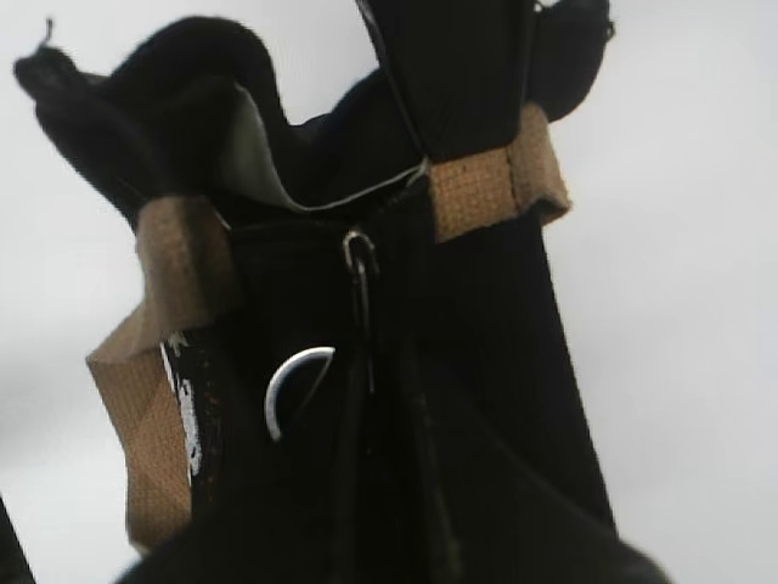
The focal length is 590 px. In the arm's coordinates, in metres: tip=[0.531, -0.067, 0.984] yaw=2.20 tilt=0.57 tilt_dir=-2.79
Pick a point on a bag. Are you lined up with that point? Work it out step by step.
Bag: pixel (404, 406)
Spot straight below the gripper: (311, 363)
Error right in the picture ≈ -0.002 m
Error up in the picture ≈ 0.000 m
Picture right, in the arm's axes = (cos(yaw), sin(yaw)) = (cos(2.20), sin(2.20)) = (-0.589, 0.808)
Picture up, in the arm's axes = (-sin(yaw), cos(yaw)) = (-0.808, -0.589)
Move = error right × picture right + error up × picture up = -0.002 × (-0.589, 0.808) + 0.000 × (-0.808, -0.589) = (0.001, -0.002) m
New position = tip + move = (0.531, -0.067) + (0.001, -0.002) = (0.532, -0.069) m
Distance to move = √(0.001² + (-0.002)²) = 0.002 m
Lined up (within 0.02 m)? 0.002 < 0.02, so yes
